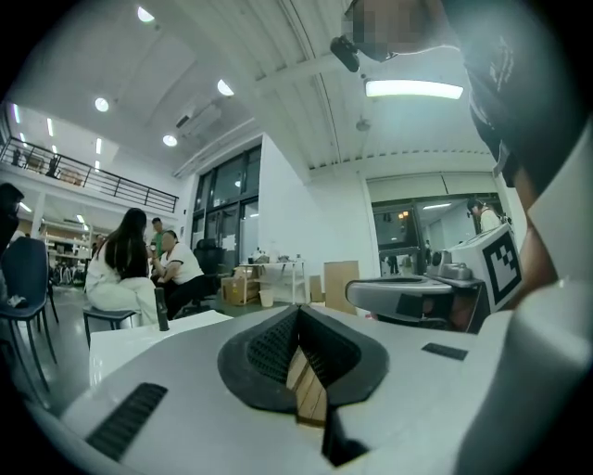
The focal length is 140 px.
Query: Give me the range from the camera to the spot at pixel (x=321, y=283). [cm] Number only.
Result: 241.6
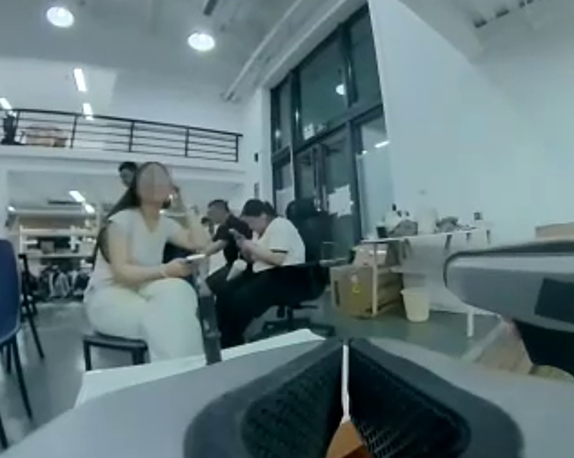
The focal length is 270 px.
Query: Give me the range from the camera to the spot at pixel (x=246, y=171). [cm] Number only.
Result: 648.0
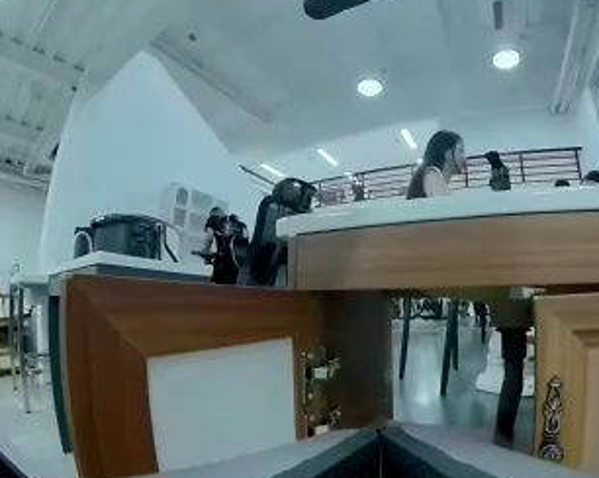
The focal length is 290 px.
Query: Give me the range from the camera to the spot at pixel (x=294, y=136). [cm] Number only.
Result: 786.7
